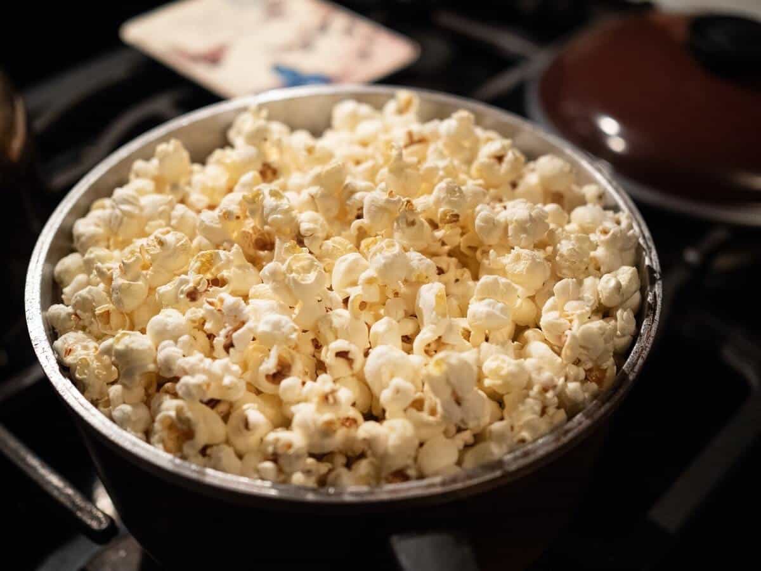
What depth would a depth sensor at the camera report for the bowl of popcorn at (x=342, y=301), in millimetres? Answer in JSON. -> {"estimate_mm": 382}
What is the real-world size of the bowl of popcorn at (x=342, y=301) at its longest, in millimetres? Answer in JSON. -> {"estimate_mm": 215}
